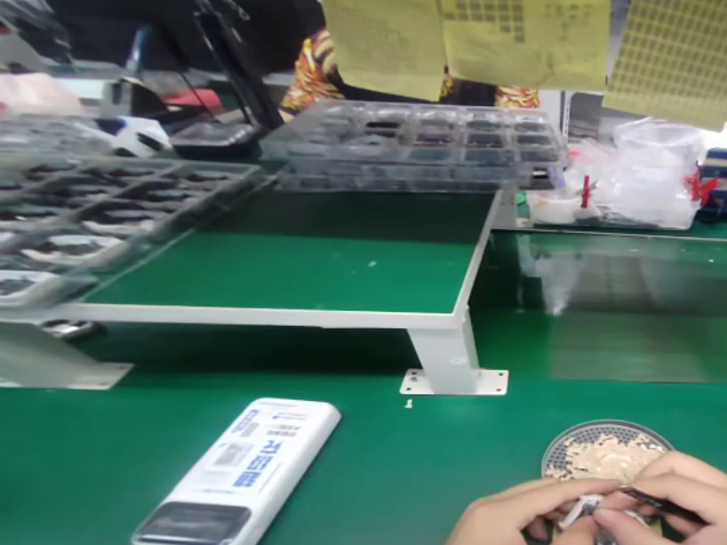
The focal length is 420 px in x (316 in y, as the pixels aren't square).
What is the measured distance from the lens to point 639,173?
23.38 inches

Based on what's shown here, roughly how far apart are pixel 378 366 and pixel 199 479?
6.93 inches

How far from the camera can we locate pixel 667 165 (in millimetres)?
617

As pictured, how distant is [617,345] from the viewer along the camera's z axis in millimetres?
394

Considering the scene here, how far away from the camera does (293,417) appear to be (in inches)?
15.45

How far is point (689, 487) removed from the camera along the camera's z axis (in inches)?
6.32

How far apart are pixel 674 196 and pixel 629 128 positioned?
5.66 inches

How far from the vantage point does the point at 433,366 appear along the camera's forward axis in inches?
14.28

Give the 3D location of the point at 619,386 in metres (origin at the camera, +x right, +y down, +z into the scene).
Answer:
(0.227, 0.139, 0.347)

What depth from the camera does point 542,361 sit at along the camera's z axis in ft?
1.389

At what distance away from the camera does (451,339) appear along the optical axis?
33.3cm

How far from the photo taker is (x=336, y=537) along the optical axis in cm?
30.6

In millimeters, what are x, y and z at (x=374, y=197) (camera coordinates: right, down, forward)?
(16, -110, 560)

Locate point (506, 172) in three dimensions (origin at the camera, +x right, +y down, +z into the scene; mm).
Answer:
(142, -146, 477)
